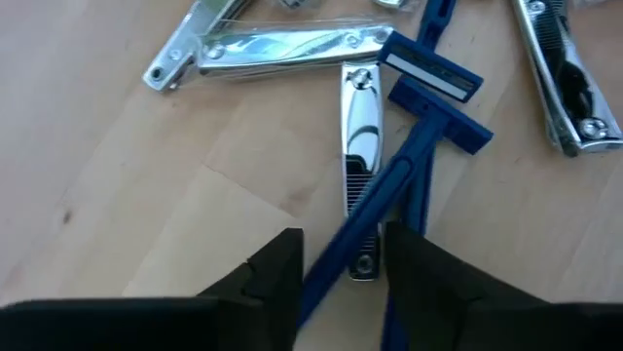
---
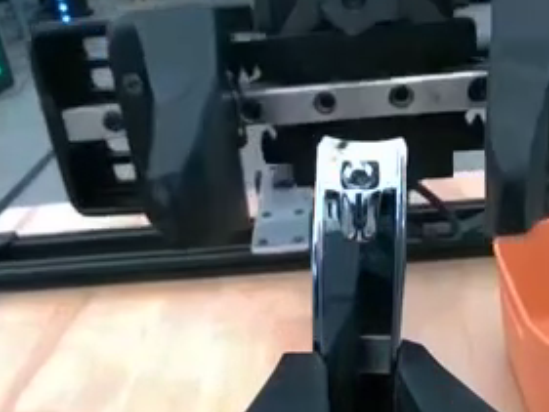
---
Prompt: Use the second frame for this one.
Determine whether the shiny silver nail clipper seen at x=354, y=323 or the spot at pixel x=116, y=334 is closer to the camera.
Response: The shiny silver nail clipper seen at x=354, y=323, it seems.

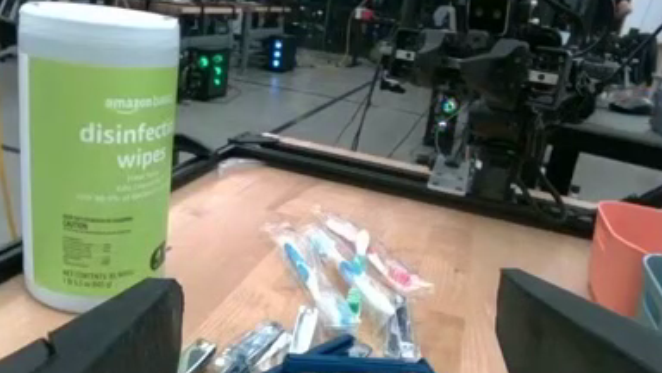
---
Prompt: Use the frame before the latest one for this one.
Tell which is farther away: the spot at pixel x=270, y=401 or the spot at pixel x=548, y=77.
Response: The spot at pixel x=548, y=77 lies farther out.

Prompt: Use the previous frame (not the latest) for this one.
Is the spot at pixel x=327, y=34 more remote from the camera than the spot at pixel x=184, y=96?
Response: Yes

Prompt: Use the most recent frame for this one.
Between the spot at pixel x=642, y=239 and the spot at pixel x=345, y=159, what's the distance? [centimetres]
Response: About 39.0 cm.

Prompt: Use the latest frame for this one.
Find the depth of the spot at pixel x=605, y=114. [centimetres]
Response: Approximately 130.2 cm.

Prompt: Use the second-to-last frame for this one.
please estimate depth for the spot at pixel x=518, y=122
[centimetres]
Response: Roughly 10.8 cm.

